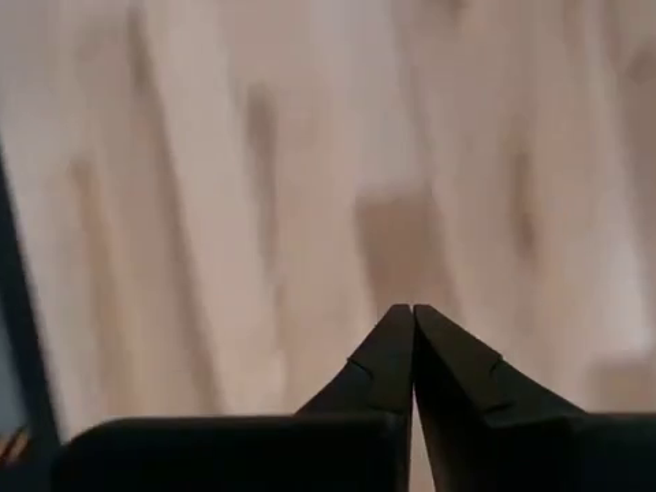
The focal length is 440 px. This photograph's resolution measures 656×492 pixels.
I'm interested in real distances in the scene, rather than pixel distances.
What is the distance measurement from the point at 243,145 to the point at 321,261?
0.071 meters

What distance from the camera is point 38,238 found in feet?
0.840

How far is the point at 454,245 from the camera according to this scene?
0.698 ft

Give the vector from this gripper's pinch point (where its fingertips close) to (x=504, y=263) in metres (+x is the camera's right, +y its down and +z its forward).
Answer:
(0.064, -0.010, 0.101)

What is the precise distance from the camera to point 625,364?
19.9cm

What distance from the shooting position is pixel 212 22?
23.1 cm

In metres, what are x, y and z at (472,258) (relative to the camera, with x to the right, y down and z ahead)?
(0.071, 0.006, 0.211)

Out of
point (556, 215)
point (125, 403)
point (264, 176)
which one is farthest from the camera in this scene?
point (125, 403)

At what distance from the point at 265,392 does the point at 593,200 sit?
0.625ft

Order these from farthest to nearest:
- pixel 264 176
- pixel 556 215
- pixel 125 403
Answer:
pixel 125 403, pixel 264 176, pixel 556 215

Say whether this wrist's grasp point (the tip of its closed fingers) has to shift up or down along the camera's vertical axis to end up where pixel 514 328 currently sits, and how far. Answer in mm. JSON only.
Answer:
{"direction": "down", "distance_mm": 22}

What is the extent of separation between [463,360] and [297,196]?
16.5 centimetres

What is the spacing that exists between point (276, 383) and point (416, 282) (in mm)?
90

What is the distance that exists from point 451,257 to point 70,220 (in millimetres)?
203

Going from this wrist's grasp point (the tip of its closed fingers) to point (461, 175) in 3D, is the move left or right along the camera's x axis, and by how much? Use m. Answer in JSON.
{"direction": "right", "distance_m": 0.043}

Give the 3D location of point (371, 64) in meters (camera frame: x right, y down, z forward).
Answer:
(0.022, -0.089, 0.216)

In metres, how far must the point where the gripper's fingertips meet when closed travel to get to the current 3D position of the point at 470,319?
0.118

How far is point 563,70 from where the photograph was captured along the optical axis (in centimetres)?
19.8

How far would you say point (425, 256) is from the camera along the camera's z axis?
0.216 m

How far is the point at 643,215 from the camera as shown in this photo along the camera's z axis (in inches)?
7.65

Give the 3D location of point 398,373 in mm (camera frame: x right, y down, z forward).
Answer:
(11, 20, 69)

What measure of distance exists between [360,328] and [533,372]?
89 millimetres

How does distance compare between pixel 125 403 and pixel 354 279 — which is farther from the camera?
pixel 125 403

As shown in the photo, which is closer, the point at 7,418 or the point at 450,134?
the point at 450,134

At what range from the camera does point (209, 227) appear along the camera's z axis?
0.777 ft

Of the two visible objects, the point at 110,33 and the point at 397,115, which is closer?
the point at 397,115

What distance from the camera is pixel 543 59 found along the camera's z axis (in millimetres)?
200
